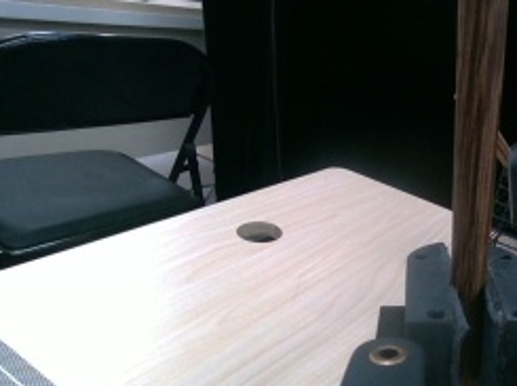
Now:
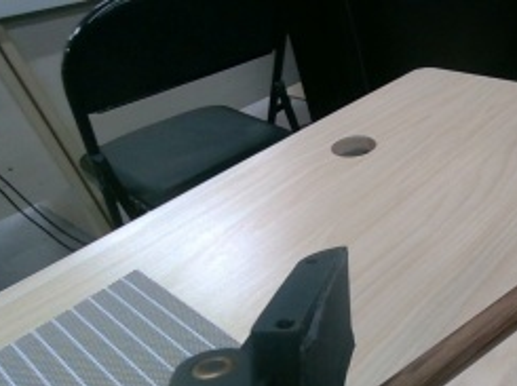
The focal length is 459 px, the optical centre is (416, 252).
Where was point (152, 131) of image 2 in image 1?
[30, 165]
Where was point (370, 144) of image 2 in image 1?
[276, 232]
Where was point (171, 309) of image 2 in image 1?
[26, 379]
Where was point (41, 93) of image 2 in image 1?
out of view
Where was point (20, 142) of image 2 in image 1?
out of view
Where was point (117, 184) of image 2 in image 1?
out of view
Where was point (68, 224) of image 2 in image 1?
out of view
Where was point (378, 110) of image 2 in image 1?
[289, 201]
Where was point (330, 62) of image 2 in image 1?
[246, 134]
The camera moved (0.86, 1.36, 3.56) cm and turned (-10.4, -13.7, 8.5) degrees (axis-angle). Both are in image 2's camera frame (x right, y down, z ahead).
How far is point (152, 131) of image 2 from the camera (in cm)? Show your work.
In image 1: (30, 165)
Lens distortion: too large to triangulate
Depth by eye ≈ 110.9 cm
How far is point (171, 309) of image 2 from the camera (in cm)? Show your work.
In image 1: (26, 379)
Lens distortion: too large to triangulate
Depth by eye ≈ 32.7 cm
